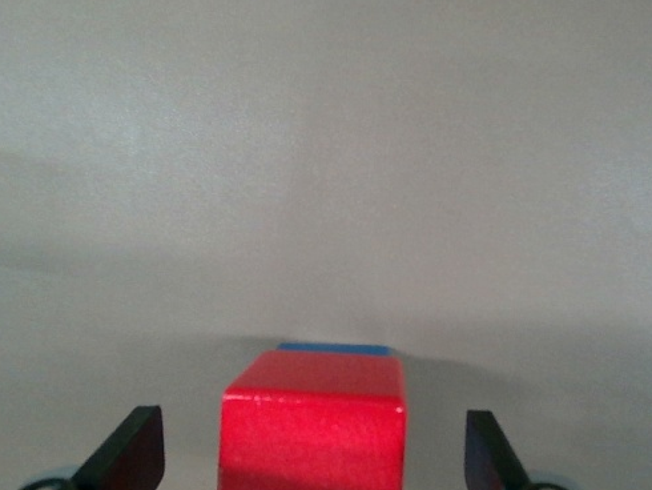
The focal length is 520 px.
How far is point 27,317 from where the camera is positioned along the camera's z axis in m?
0.250

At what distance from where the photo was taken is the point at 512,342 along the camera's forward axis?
225 millimetres

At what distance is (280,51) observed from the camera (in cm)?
23.5

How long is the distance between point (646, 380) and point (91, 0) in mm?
307

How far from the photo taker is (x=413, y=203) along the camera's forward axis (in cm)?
22.9

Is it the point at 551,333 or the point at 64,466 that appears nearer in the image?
the point at 551,333

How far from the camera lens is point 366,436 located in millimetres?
154

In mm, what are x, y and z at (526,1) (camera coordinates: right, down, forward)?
(89, -109, 222)

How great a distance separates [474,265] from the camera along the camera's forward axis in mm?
226

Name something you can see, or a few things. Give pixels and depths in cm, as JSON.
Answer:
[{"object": "red block", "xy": [314, 454], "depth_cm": 15.6}]

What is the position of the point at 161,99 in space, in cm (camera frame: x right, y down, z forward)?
(-7.6, -6.8, 24.1)

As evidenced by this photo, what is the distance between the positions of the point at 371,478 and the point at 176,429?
122 millimetres

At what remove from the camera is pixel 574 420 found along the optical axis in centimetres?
22.2

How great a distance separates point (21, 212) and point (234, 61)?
0.405 feet

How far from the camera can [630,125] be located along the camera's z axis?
8.57 inches

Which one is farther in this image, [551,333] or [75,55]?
[75,55]

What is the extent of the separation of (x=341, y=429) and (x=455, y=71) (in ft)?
0.525
